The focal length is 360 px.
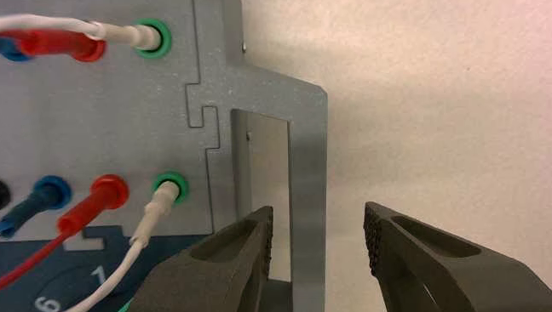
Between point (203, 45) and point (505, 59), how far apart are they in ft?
0.60

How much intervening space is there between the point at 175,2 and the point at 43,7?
4.4 centimetres

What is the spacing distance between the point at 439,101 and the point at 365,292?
0.475 ft

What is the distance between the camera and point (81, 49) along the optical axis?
12.3 centimetres

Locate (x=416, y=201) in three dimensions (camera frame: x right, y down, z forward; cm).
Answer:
(9.4, 3.0, 23.8)

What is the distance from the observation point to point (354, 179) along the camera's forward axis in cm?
23.4

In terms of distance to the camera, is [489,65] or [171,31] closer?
[171,31]

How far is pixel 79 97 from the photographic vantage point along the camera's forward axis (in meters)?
0.14

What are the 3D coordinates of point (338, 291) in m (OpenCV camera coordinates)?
(0.046, 0.098, 0.260)

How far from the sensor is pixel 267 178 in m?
0.23

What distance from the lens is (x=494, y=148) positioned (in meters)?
0.23

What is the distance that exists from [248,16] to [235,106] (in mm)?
89

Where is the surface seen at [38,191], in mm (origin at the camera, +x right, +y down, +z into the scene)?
(-88, 13, 139)

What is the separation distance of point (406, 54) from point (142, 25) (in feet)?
0.49

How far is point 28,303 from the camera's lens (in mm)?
161

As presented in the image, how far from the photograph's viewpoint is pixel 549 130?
22.2cm

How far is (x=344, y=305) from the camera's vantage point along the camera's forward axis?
0.26 meters

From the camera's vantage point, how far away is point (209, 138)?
5.64 inches

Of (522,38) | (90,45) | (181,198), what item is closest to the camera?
(90,45)

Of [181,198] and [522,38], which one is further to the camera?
[522,38]

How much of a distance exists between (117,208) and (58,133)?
36 millimetres

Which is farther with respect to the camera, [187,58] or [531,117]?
[531,117]

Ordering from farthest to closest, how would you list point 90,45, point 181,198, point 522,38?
point 522,38, point 181,198, point 90,45
